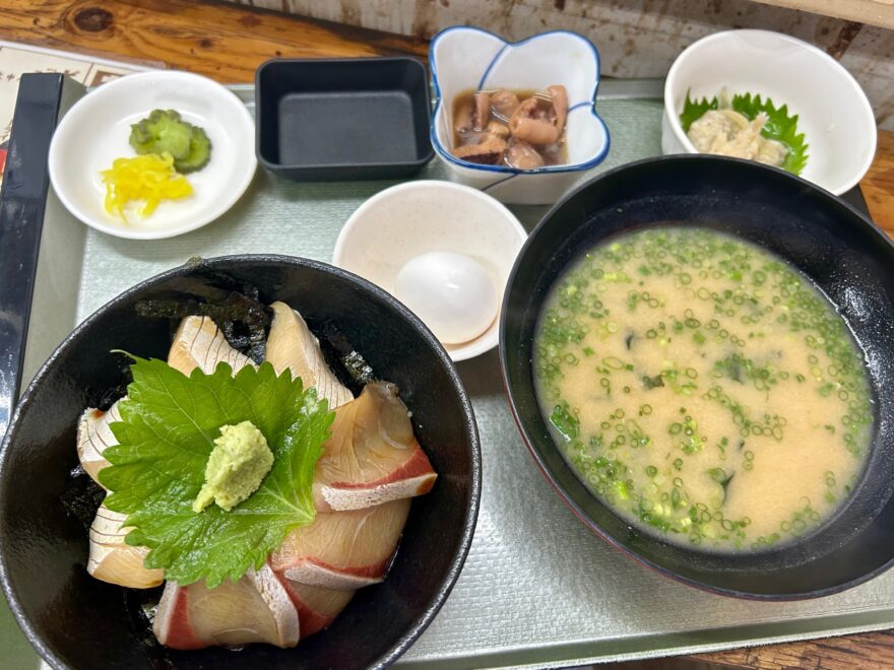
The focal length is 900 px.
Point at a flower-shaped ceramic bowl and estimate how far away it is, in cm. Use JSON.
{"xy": [522, 73], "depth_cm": 44.1}
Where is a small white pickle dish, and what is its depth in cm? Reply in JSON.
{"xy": [112, 136], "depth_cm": 44.2}
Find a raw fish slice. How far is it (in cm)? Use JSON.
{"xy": [228, 613], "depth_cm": 29.6}
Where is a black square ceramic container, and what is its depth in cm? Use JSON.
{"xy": [342, 119], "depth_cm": 44.7}
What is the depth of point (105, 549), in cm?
29.9
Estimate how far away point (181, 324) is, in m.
0.328
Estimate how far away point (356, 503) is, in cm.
30.4
